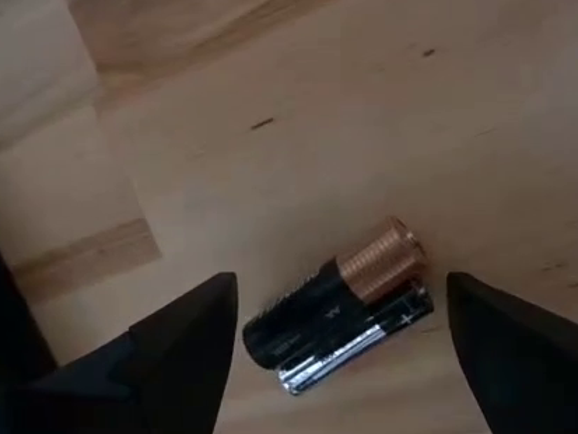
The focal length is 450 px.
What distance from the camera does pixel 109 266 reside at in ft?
0.440

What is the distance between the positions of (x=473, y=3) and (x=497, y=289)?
59mm

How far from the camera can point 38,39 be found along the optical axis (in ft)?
0.397

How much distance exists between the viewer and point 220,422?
0.452 ft

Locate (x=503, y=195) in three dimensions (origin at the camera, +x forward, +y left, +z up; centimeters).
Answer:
(9.9, -4.7, 0.5)

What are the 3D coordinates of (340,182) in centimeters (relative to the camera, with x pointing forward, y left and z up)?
(10.8, -1.2, 0.8)

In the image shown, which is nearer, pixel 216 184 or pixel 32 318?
pixel 216 184

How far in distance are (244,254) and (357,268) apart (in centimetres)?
3.3

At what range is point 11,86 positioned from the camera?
0.418ft

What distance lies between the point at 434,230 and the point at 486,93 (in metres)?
0.032

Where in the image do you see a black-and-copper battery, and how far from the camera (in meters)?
[340,283], 0.103 meters

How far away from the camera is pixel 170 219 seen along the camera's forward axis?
0.407ft

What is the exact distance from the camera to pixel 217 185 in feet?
0.385

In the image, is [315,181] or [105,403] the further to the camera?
[315,181]

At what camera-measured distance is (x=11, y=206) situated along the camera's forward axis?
139mm

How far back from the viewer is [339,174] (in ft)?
0.354

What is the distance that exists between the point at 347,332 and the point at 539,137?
0.060m
